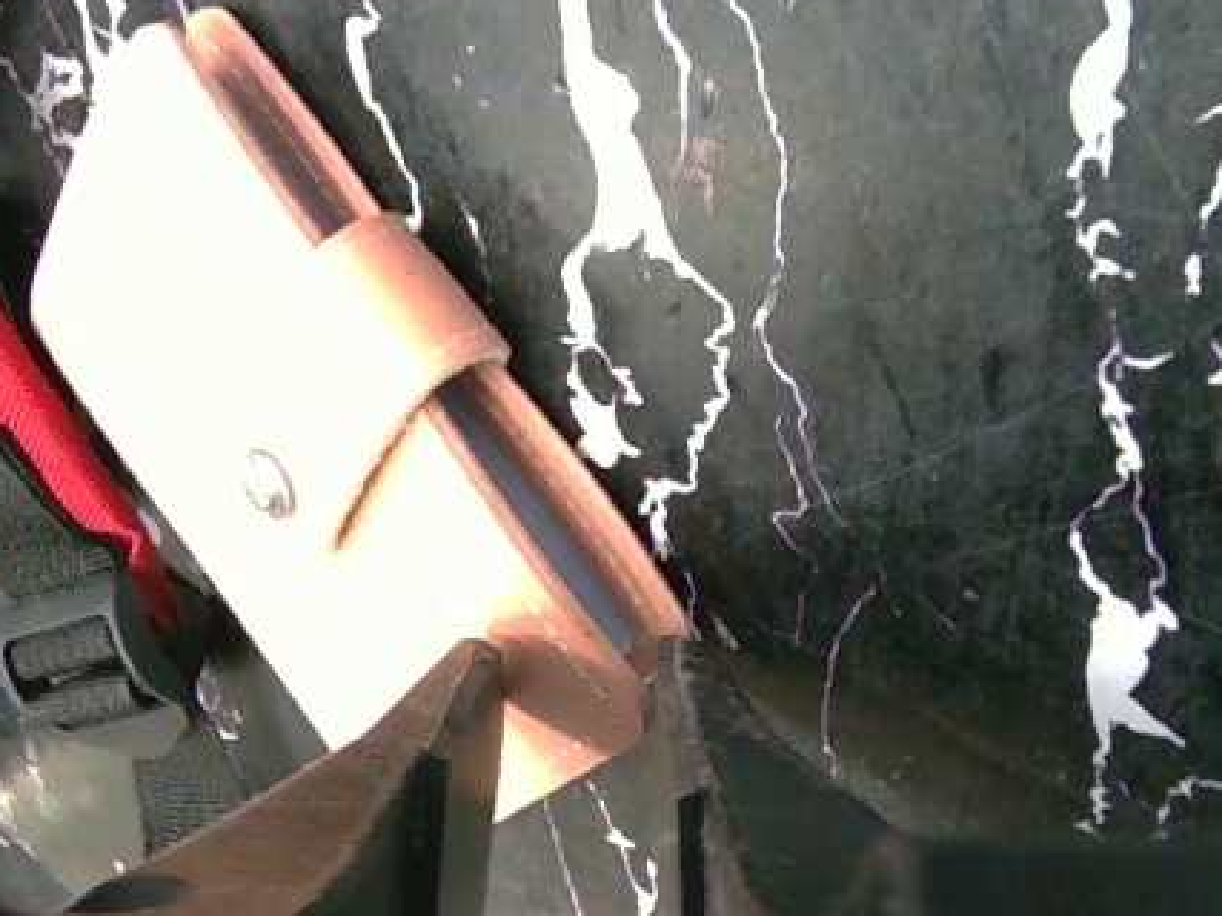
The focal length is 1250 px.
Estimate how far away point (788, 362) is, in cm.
12.9
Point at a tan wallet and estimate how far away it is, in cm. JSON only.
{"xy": [276, 347], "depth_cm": 15.0}
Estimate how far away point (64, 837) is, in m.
0.385
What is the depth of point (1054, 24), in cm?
9.8
